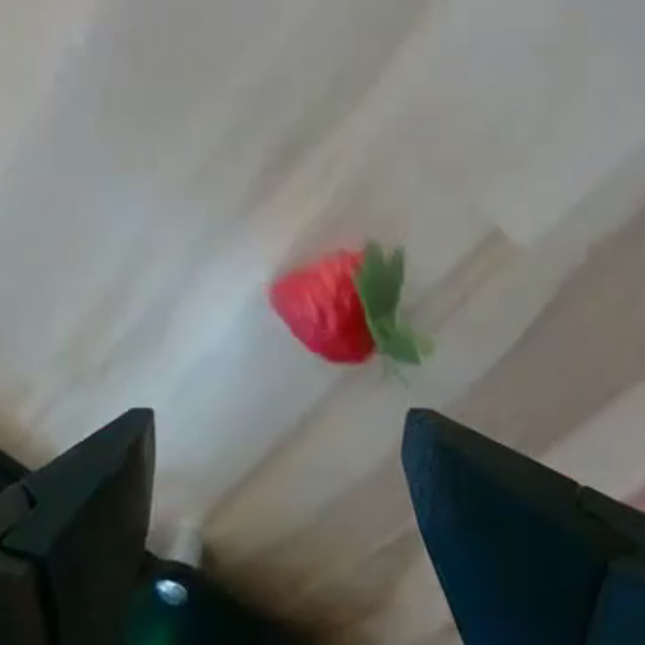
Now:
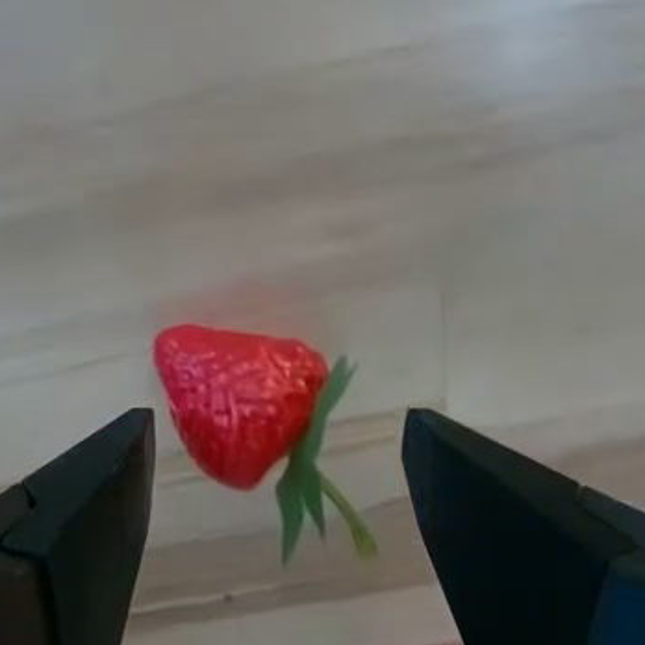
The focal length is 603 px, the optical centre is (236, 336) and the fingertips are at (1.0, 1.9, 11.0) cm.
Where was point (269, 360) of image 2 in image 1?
[326, 274]
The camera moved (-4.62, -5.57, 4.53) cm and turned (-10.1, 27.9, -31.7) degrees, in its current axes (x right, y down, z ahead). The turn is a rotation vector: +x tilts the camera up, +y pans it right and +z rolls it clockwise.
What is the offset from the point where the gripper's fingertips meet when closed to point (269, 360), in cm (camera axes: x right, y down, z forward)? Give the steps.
Same point in image 1: (326, 274)
Lens distortion: small
Without the rotation = (326, 274) rotated by (10.1, -27.9, 31.7) degrees = (90, 140)
Disparity in y = 140 - 360 = -220 px
Pixels from centre = 140 - 336 = -196 px
Depth = (focal length * move down - pixels from centre * move ahead) / disparity = (603 * (-5.57) - (-196) * 4.53) / (-220) = (-3358.71 - (-887.88)) / (-220) = -2470.83 / (-220) = 11.2 cm
Right of the camera = (x - centre x) * depth / focal length = (269 - 236) * 11.2 / 603 = 0.6 cm
Down from the camera = (y - centre y) * depth / focal length = (360 - 336) * 11.2 / 603 = 0.4 cm
From the fingertips = (right, down, depth) - fingertips = (0.6, 0.4, 11.2) - (1.0, 1.9, 11.0) = (-0.4, -1.5, 0.2) cm
Would the fingertips close on that exact spot? maybe
